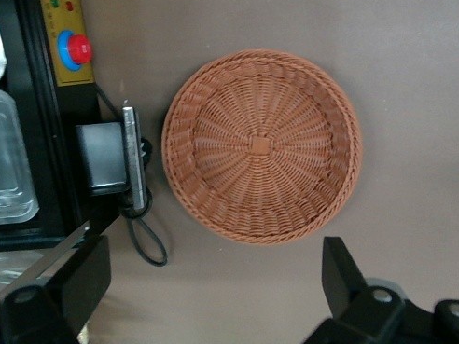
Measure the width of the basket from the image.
29.0 centimetres
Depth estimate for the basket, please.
56.4 centimetres
